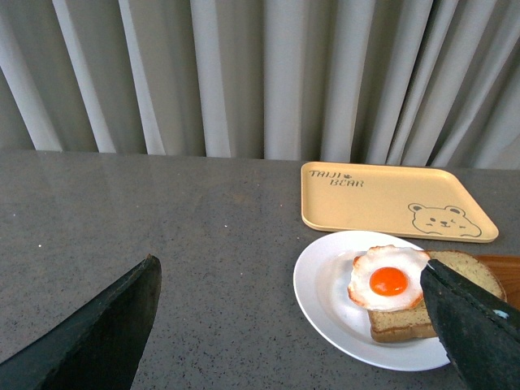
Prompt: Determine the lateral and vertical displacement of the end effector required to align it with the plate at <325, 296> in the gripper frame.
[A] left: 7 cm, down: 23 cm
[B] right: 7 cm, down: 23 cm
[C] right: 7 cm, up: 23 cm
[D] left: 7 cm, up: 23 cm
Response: [B]

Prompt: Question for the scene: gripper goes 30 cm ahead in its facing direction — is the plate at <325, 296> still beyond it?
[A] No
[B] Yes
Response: [A]

